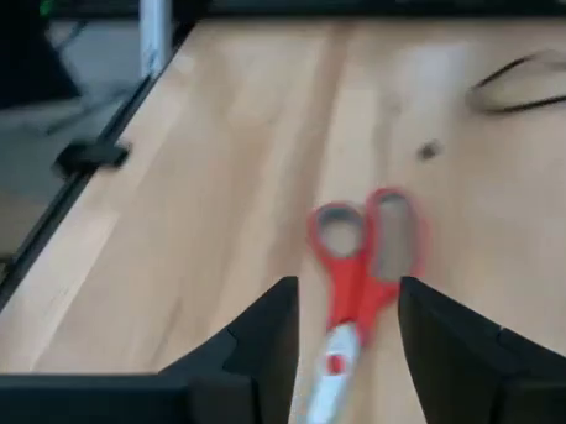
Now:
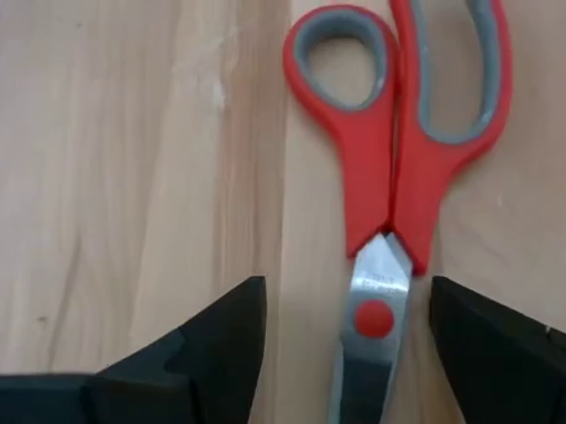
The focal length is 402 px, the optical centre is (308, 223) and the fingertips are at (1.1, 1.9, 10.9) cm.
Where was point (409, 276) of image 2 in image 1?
[359, 345]
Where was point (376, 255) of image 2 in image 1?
[340, 333]
